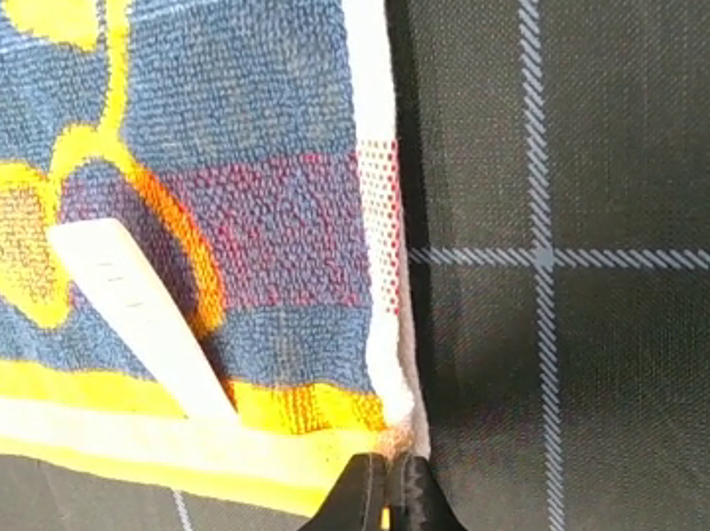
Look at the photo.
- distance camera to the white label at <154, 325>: 16 centimetres
